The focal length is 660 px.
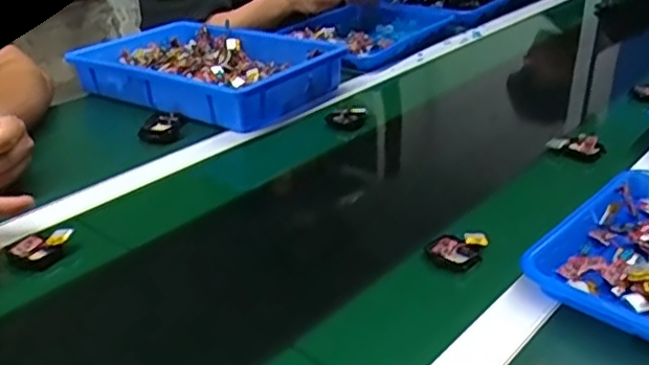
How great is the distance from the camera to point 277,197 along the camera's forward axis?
5.581 ft

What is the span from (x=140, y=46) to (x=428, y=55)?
0.48 meters

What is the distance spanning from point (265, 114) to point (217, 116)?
6.3 centimetres

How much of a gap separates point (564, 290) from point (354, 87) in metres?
0.56

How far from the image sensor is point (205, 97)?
2.799ft

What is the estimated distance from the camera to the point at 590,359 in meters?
0.48

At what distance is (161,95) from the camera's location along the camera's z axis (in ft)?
2.97

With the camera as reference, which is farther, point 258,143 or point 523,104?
point 523,104

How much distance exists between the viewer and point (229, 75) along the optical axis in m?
1.02

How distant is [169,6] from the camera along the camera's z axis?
1.24 metres

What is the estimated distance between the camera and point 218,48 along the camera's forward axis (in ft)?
3.58

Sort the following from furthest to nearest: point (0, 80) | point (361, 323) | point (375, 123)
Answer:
1. point (375, 123)
2. point (0, 80)
3. point (361, 323)

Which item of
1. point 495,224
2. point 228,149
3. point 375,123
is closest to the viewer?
point 228,149

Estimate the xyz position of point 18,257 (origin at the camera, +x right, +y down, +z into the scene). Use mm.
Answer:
(-278, 69, 604)

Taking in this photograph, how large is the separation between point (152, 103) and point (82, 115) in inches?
5.99

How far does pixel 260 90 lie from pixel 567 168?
39.0 centimetres

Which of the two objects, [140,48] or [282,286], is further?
[282,286]

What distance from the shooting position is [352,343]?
702 millimetres

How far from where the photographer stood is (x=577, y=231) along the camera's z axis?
607mm

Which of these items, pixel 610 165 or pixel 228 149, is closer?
pixel 610 165

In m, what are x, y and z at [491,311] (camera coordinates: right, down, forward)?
(0.141, 0.109, 0.561)

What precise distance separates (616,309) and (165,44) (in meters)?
0.86

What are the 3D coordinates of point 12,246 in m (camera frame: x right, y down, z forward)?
(-0.292, 0.060, 0.620)
